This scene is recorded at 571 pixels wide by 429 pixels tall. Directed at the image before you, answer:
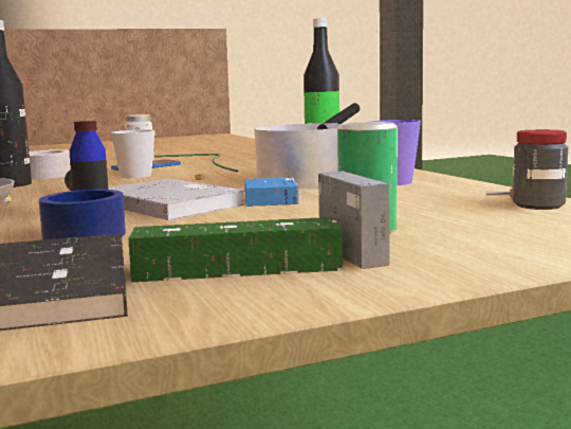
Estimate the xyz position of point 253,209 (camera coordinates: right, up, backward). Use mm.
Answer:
(-45, 8, -859)

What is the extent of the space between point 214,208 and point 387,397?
1053mm

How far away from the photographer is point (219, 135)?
2179 millimetres

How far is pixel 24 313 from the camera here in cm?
44.9

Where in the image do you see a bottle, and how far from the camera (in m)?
[3,112], 1.085 m

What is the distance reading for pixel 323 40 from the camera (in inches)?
50.67

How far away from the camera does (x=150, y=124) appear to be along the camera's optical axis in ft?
4.630

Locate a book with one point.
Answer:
[178, 198]

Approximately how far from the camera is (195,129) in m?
2.195

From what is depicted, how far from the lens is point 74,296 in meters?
0.457

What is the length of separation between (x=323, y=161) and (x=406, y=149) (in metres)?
0.135

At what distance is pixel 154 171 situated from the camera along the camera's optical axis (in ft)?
4.204

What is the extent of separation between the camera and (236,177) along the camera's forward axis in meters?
1.159

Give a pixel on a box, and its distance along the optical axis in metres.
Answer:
(235,249), 0.554 metres

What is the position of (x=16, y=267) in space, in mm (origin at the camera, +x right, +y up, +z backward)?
(-235, -46, -534)
